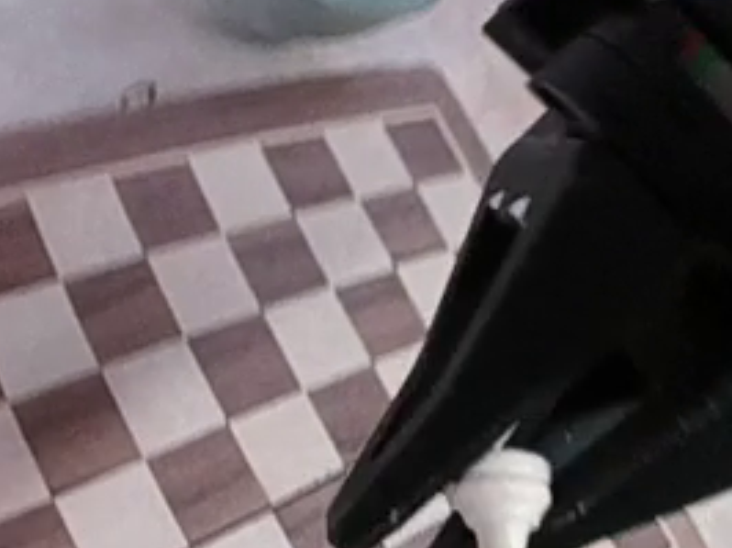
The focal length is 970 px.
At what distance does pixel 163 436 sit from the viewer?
0.280 meters

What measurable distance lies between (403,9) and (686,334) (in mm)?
269

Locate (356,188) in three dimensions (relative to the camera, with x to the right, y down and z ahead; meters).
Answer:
(-0.004, -0.032, 0.367)

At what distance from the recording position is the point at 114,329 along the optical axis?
28.7cm

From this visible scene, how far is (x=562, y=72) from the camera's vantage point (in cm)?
12.5

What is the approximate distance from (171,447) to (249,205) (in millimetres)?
94

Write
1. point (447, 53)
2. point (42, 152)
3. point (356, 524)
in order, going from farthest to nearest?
1. point (447, 53)
2. point (42, 152)
3. point (356, 524)

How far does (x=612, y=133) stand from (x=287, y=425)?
0.659 ft

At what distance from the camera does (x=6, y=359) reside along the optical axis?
10.43 inches

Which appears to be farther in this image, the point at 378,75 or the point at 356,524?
the point at 378,75

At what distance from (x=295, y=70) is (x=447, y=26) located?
111 mm

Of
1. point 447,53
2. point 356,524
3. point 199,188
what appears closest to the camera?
point 356,524

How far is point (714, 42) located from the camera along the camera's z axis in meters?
0.119

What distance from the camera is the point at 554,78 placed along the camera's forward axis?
126 mm

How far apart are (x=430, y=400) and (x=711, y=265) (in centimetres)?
4.5

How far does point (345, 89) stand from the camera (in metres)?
0.389

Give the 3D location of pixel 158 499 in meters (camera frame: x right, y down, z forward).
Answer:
(-0.060, 0.062, 0.269)

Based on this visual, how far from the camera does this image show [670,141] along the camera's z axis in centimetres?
12.0

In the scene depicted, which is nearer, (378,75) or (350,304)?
(350,304)

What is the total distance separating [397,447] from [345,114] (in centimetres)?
25.5

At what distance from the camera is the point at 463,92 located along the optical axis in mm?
471

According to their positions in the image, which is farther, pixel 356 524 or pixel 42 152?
pixel 42 152

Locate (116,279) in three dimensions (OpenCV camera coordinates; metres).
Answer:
(-0.077, 0.001, 0.296)
